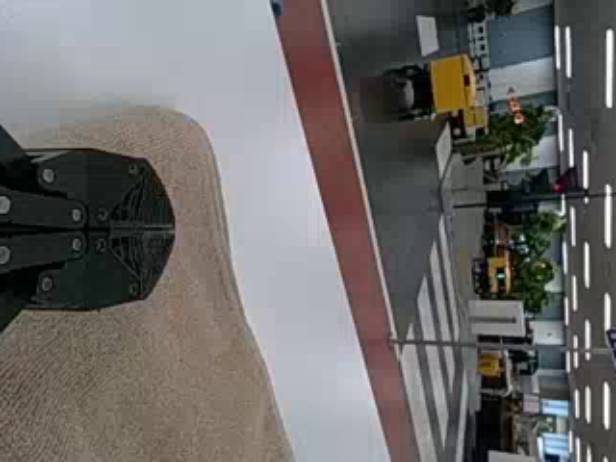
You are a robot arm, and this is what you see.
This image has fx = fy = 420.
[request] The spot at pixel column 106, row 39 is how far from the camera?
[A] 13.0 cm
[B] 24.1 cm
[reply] B
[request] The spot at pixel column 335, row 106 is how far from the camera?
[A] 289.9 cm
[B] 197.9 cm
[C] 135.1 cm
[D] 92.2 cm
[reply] A
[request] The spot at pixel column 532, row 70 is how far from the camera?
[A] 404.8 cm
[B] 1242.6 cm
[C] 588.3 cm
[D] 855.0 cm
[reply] B
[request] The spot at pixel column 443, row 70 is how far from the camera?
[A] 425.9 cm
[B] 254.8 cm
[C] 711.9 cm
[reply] A
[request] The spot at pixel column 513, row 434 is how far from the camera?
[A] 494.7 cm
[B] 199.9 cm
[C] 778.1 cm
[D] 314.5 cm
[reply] C
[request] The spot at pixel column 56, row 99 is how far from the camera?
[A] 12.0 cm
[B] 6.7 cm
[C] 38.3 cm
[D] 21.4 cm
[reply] D
